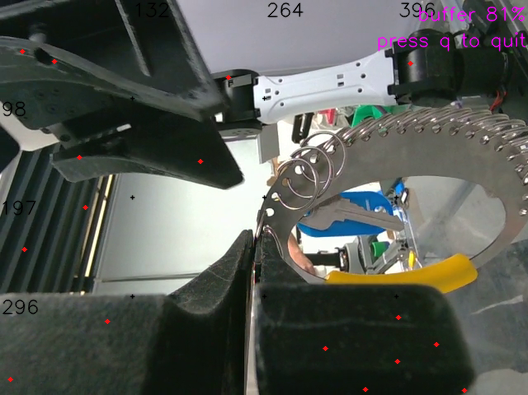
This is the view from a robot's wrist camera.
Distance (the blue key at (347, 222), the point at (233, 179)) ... 0.07 m.
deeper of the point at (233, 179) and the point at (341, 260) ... The point at (341, 260).
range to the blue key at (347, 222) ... 0.17 m.
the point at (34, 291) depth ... 2.28 m.
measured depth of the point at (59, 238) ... 2.57 m.
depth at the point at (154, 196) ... 3.20 m.
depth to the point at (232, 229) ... 2.91 m.
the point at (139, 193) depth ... 3.25 m.
